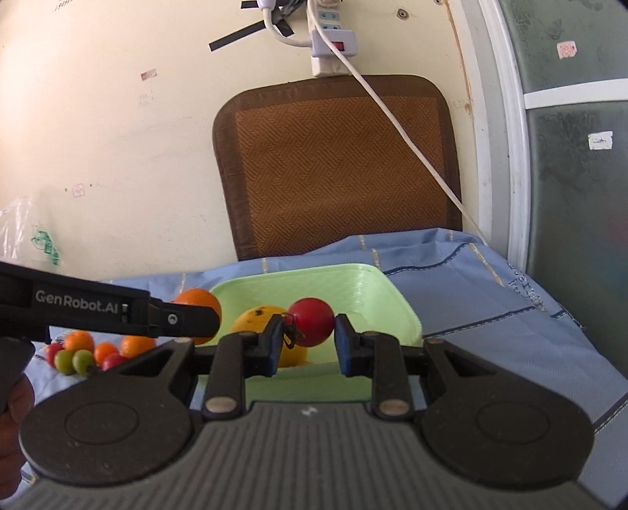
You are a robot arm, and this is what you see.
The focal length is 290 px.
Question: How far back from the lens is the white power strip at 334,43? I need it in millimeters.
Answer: 327 millimeters.

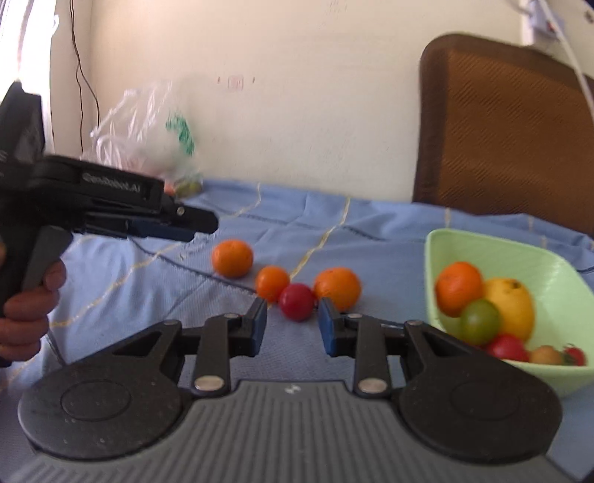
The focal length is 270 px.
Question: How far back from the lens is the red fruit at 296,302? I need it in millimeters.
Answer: 202 millimeters.

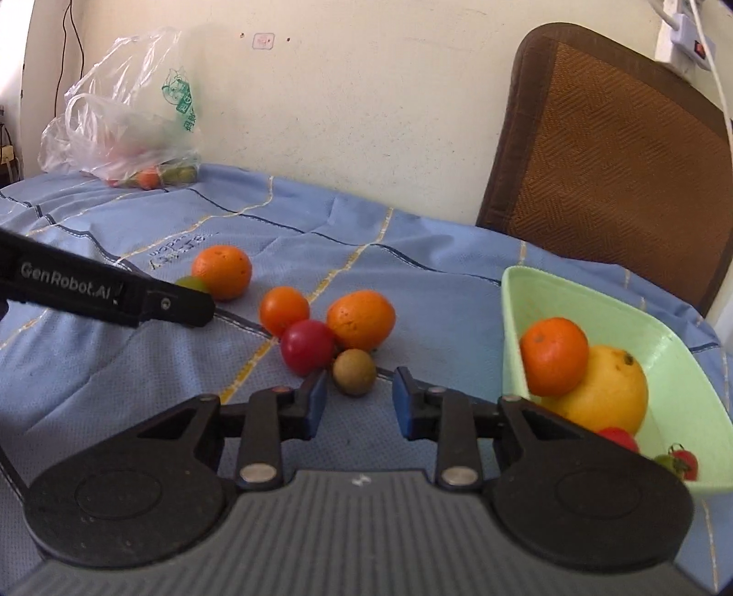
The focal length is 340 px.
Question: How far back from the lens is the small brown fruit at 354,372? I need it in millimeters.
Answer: 161 millimeters.

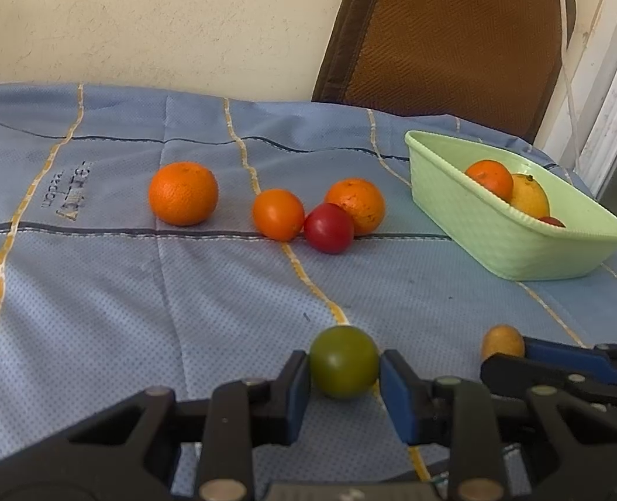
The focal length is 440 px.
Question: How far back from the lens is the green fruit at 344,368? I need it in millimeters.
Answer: 144 millimeters.

